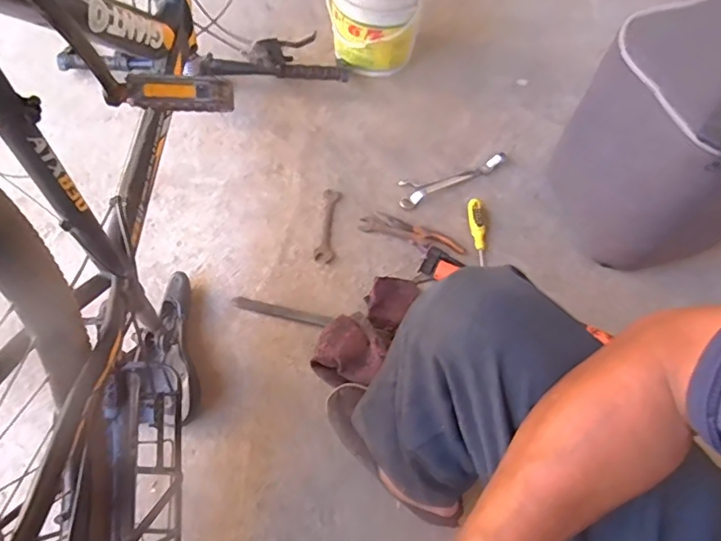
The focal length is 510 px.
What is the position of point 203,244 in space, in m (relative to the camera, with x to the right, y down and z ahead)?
(-0.292, -0.045, 0.957)

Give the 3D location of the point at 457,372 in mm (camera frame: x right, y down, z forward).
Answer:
(72, 77, 376)

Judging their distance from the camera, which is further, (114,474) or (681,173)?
(681,173)

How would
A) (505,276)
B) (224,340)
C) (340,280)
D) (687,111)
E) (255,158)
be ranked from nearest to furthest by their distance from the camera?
1. (505,276)
2. (687,111)
3. (224,340)
4. (340,280)
5. (255,158)

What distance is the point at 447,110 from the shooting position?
1.14 meters

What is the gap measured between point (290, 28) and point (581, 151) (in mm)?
721

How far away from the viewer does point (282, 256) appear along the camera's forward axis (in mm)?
964

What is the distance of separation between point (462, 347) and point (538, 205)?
773 millimetres

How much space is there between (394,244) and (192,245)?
37.7 centimetres

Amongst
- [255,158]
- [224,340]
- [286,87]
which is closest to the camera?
[224,340]

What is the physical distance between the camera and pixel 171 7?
88.9cm

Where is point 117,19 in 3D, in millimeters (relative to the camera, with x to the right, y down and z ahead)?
(-288, -293, 637)

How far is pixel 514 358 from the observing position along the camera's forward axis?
0.36 m

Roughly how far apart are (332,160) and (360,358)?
44.6cm

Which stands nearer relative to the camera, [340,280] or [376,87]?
[340,280]

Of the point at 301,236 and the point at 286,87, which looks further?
the point at 286,87

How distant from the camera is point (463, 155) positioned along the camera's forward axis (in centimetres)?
111.1

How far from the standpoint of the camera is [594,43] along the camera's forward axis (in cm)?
122.5

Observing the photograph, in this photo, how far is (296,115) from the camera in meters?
1.14

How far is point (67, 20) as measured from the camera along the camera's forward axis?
1.339 feet

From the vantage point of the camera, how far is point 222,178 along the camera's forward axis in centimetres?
103.4

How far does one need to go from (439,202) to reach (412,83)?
0.31 metres

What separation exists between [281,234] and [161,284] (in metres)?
0.24
